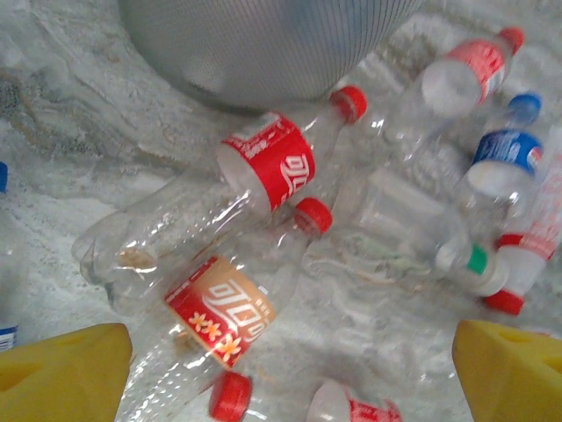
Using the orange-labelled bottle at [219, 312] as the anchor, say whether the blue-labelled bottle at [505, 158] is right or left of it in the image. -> right
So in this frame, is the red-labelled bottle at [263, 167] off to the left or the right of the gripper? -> left
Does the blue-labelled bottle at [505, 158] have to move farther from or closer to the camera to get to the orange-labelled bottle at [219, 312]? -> closer
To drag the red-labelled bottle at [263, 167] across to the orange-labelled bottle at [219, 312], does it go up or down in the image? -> down
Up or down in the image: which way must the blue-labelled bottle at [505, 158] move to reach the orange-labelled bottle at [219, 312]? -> down
